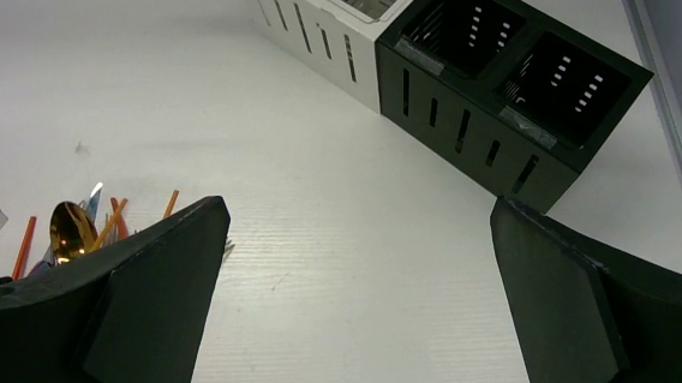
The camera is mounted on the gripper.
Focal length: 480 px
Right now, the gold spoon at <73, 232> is 14.7 inches from the gripper tips.
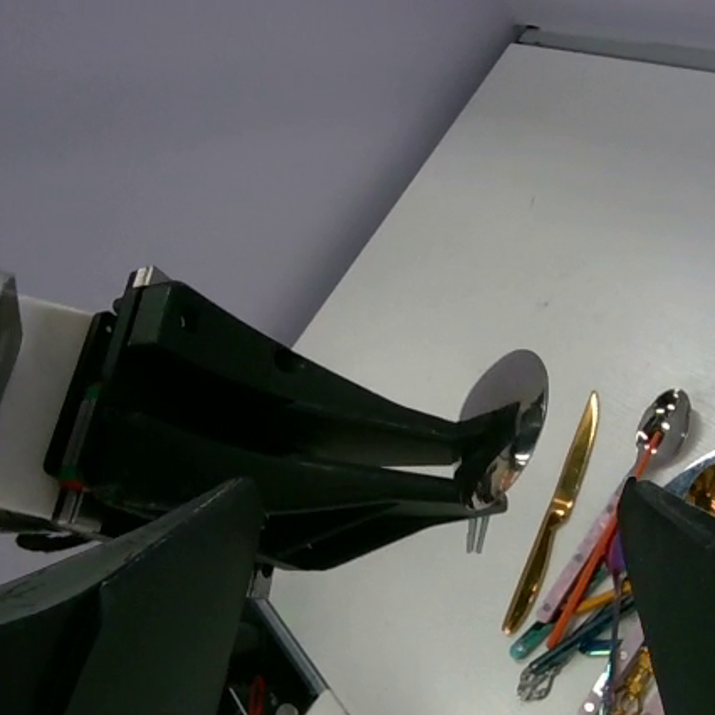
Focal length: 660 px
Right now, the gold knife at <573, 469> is 17.0 inches from the gripper tips.
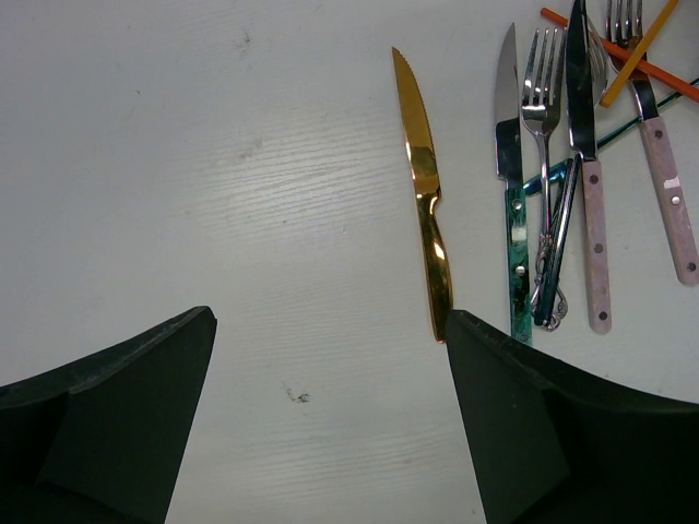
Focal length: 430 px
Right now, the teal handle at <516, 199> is 8.0 inches from the gripper tips.
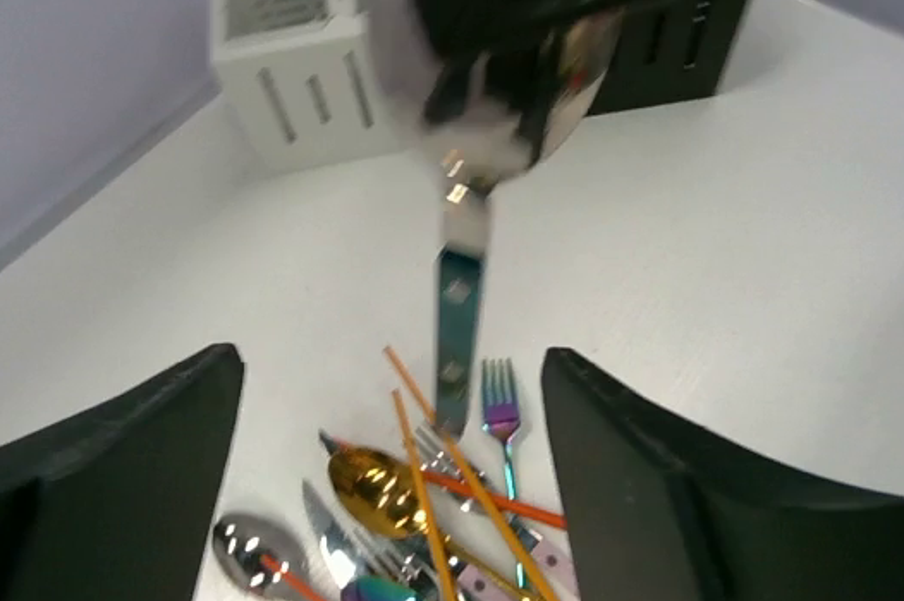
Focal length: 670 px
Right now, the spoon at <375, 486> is 9.8 inches from the gripper tips.
